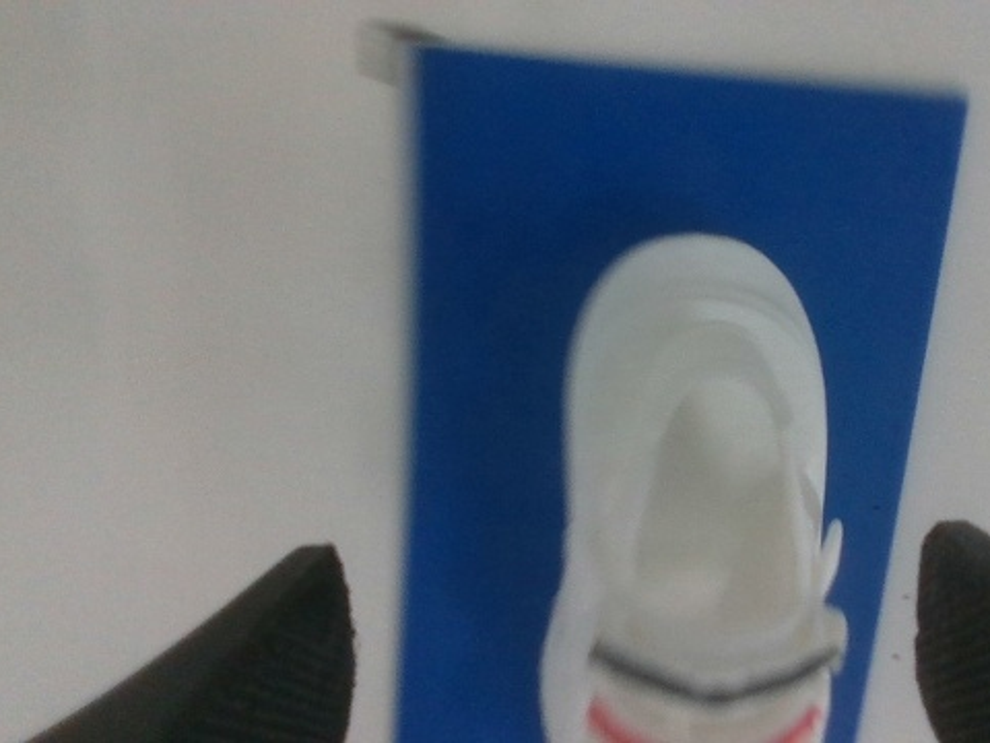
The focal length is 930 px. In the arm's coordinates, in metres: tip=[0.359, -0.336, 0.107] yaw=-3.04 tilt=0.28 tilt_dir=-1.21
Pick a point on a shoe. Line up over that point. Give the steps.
Shoe: at (724, 502)
Going straight down, the gripper lands at: (660, 485)
Error right in the picture ≈ 0.013 m
Error up in the picture ≈ -0.003 m
Picture right, in the arm's axes = (cos(yaw), sin(yaw)) = (cos(-3.04), sin(-3.04)) = (-0.995, -0.101)
Picture up, in the arm's axes = (-sin(yaw), cos(yaw)) = (0.101, -0.995)
Move = error right × picture right + error up × picture up = 0.013 × (-0.995, -0.101) + (-0.003) × (0.101, -0.995) = (-0.013, 0.002) m
New position = tip + move = (0.359, -0.336) + (-0.013, 0.002) = (0.346, -0.334) m
Length of the move = √((-0.013)² + 0.002²) = 0.013 m
Already lined up (within 0.02 m)? 0.013 < 0.02, so yes
